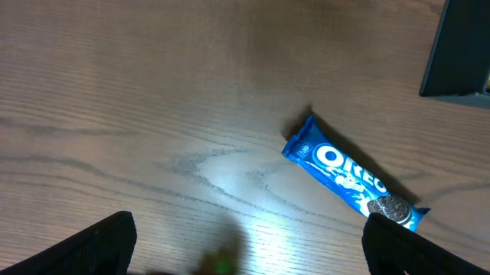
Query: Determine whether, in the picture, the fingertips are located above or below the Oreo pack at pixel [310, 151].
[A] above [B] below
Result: B
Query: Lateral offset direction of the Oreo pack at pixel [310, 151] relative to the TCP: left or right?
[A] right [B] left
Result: A
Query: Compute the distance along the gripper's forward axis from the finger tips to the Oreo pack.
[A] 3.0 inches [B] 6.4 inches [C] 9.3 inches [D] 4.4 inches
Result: B
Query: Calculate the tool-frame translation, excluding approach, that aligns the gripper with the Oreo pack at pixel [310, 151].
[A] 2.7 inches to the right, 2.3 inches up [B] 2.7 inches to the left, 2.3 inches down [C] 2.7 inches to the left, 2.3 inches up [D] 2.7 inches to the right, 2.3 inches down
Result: D
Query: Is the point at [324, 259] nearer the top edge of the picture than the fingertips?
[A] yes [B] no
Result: B
